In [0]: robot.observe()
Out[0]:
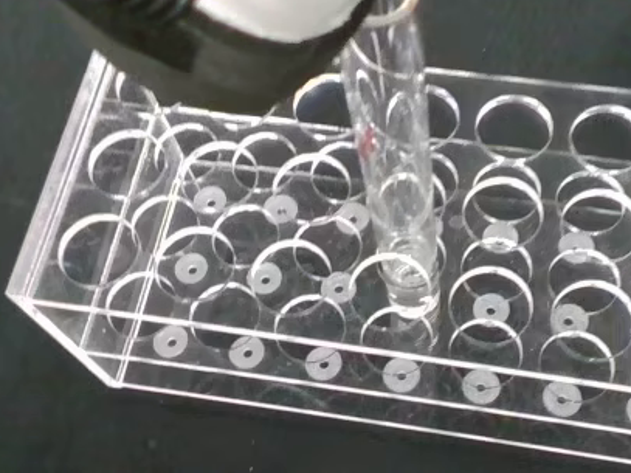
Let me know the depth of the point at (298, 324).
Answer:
~293 millimetres
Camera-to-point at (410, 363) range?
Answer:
~284 millimetres
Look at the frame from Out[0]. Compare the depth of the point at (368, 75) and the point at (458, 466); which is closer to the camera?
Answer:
The point at (368, 75)
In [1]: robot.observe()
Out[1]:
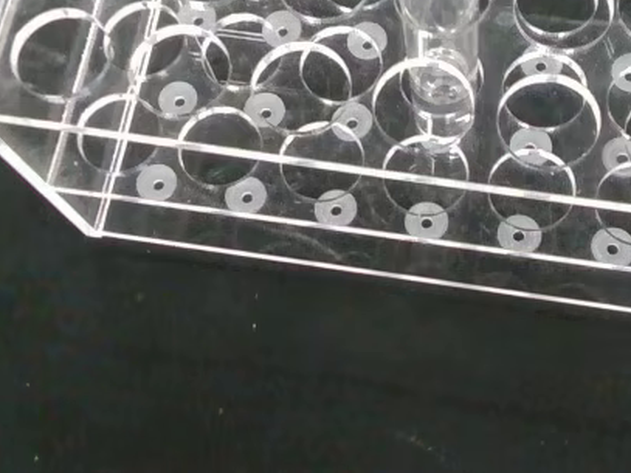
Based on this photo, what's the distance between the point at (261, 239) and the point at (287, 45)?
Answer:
~56 millimetres
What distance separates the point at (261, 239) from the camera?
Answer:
~249 millimetres
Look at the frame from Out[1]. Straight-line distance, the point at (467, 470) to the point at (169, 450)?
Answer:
~72 millimetres
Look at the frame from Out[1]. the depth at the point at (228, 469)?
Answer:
~231 millimetres
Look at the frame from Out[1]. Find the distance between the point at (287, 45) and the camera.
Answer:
~263 millimetres
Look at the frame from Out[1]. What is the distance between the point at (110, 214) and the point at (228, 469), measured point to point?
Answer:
~74 millimetres
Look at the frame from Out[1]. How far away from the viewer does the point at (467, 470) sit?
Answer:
~224 millimetres
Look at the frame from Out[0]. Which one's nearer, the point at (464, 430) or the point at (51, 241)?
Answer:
The point at (51, 241)
